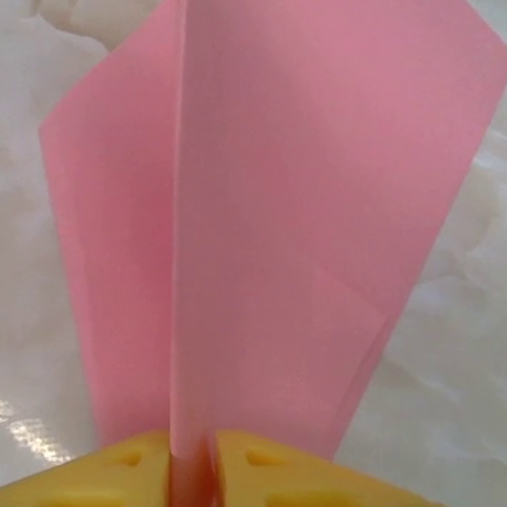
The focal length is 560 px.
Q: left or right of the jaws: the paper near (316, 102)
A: I'm going with right.
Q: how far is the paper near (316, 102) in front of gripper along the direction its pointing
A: Roughly 8.2 cm ahead of the tips.
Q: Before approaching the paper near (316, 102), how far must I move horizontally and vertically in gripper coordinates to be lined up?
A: You'd move 3.2 cm to the right and 4.2 cm up.
